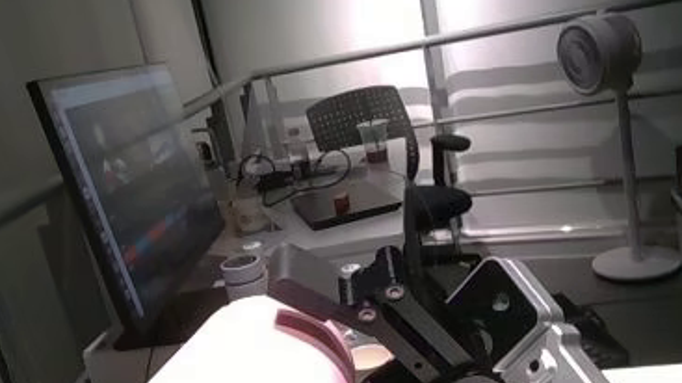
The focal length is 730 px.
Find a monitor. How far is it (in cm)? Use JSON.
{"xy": [118, 131], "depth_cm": 114.2}
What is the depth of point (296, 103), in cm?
331.8
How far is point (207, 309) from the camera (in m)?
1.333
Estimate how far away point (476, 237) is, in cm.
333.0
